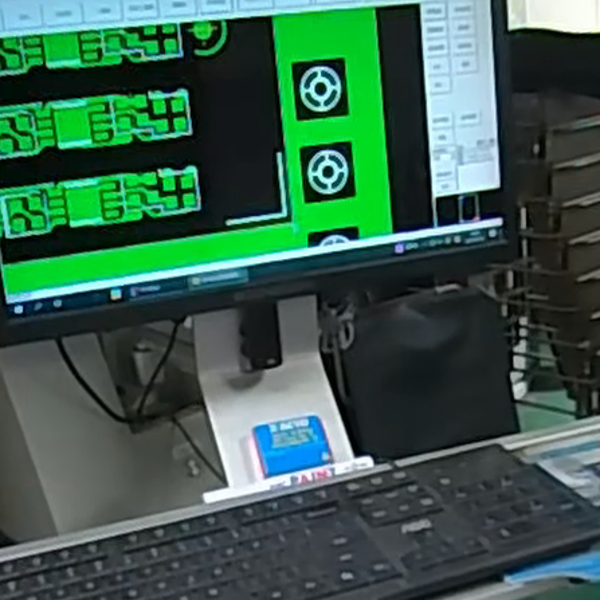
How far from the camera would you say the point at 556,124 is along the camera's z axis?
2692 mm

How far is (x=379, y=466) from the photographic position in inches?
30.69

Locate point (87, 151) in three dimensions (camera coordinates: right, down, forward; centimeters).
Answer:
(-15.3, -10.8, 70.1)

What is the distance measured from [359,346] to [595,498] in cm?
172.2

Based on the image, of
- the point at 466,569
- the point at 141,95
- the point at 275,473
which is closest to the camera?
the point at 466,569

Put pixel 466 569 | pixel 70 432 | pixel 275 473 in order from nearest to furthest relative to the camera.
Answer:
pixel 466 569 < pixel 275 473 < pixel 70 432

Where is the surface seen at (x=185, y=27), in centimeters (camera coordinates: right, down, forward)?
(-8.3, -19.7, 70.9)

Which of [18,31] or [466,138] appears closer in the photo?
[18,31]

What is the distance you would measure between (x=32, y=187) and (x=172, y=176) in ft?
0.336

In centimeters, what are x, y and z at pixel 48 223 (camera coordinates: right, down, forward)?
(-18.1, -5.5, 69.7)

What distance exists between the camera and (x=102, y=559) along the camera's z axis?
25.74 inches

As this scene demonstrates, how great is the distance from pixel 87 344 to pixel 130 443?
0.358 feet

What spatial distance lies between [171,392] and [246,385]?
0.835ft

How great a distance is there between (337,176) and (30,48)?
250mm

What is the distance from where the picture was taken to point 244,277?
75.9 cm

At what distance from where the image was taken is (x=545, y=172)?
269.5 cm

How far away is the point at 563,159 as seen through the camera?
105.17 inches

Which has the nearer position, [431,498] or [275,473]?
[431,498]

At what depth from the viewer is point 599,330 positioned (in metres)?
2.685

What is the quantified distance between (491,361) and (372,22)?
215.5 cm

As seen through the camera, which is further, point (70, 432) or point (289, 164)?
point (70, 432)

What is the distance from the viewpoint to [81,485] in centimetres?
93.0

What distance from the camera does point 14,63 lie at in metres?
0.670
